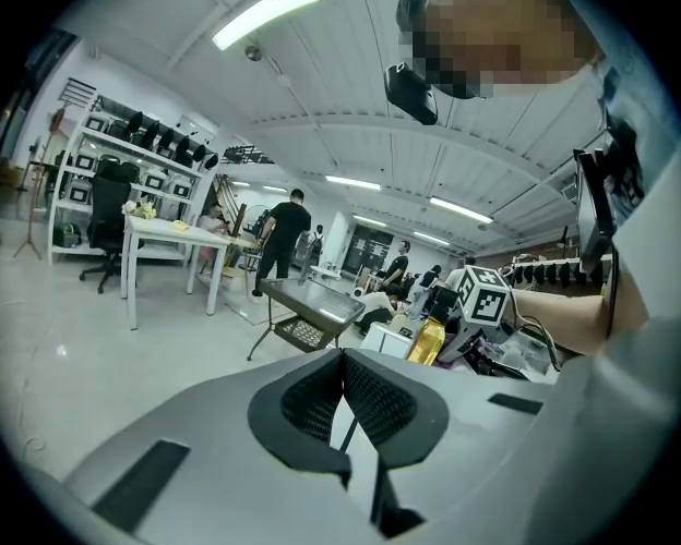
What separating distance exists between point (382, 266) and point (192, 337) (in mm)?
4811

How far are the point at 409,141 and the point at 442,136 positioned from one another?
0.629 meters

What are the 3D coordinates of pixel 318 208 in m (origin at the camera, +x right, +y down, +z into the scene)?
(-0.715, -2.045, 5.031)

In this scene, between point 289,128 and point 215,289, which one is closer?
point 215,289

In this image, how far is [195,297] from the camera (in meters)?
1.567

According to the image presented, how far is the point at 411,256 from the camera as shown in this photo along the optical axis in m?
5.011

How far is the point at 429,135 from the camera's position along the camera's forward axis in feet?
4.960

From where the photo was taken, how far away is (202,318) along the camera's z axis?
1.291 metres

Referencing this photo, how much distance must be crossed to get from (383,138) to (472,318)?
2.944m

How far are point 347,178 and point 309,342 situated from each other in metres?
3.236

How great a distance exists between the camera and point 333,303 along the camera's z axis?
3.653 ft

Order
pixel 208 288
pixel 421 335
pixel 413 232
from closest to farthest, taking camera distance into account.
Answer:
pixel 421 335, pixel 208 288, pixel 413 232

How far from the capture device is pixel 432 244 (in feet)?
15.737

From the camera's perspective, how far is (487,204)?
252.0 cm

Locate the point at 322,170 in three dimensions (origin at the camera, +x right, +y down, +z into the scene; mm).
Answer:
(-479, -2730, 3962)

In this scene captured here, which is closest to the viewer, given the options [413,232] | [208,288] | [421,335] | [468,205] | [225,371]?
[421,335]

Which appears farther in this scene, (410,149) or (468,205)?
(468,205)

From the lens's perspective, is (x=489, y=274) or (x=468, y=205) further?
(x=468, y=205)

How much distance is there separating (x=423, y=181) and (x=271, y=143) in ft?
11.404

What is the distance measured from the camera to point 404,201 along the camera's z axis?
12.738 ft

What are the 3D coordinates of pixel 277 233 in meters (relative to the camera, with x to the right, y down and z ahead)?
(-0.803, -0.496, 2.000)

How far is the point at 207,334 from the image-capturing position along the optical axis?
1.152 metres

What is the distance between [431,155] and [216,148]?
377.5 cm
